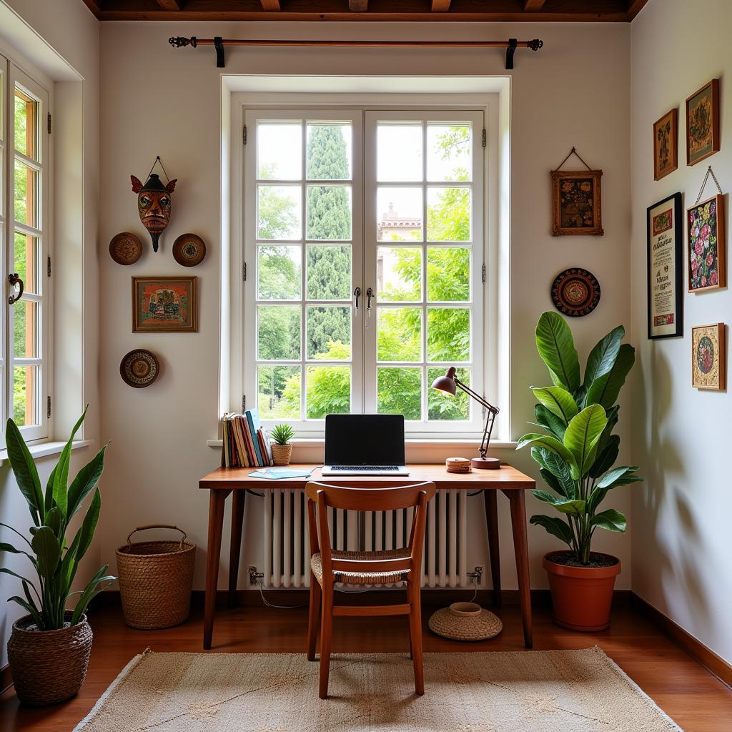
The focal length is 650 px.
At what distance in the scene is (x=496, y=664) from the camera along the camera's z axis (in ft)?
8.86

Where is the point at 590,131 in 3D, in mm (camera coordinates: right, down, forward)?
(1182, -1234, 3424)

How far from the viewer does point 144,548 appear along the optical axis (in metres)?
3.34

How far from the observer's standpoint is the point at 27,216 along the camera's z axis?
117 inches

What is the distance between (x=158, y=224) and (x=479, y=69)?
6.06 ft

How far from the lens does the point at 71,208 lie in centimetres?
319

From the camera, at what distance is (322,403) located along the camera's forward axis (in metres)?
3.60

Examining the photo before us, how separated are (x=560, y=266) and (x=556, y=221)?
23cm

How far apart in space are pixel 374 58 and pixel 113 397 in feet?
7.34

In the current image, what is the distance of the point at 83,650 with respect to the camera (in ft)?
7.97

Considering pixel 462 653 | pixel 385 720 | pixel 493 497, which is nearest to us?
pixel 385 720

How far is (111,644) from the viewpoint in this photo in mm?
2912

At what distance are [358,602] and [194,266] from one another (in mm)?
1949

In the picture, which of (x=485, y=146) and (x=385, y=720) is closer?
(x=385, y=720)

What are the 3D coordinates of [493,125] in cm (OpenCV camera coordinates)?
(71, -134, 361)

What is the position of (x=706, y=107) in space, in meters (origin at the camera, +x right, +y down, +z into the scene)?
(1.40, -1.06, 2.67)

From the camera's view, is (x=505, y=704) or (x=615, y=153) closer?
(x=505, y=704)

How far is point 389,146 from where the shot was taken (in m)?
3.64

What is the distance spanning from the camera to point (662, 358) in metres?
3.08

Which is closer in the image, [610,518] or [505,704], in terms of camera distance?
[505,704]

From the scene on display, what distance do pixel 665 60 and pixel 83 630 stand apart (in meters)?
3.52

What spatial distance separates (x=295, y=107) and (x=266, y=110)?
0.52ft

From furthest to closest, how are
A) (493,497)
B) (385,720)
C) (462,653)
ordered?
(493,497), (462,653), (385,720)
